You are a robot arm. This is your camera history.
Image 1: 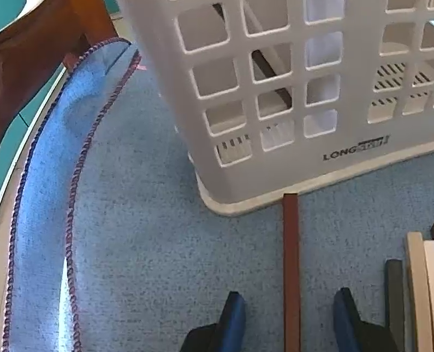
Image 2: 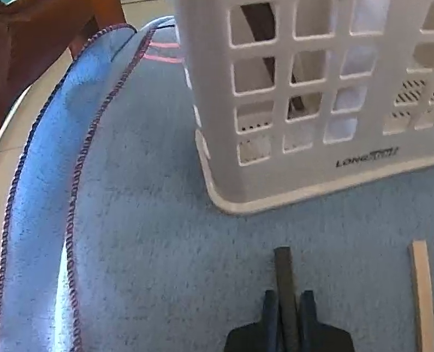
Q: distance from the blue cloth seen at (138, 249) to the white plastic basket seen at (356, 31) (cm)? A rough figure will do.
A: Around 11 cm, point to point.
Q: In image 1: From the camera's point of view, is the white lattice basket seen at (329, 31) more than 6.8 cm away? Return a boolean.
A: True
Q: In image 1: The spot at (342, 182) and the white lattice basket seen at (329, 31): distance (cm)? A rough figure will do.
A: It's about 8 cm.
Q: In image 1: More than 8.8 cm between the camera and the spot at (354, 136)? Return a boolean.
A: True
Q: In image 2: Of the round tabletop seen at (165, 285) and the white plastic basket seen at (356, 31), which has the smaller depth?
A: The white plastic basket is nearer.
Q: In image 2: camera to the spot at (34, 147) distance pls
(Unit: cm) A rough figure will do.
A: Roughly 15 cm from the viewpoint.
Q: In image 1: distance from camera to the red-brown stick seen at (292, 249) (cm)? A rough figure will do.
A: Roughly 13 cm.
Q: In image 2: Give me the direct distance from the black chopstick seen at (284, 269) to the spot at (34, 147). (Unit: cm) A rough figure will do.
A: They're about 13 cm apart.
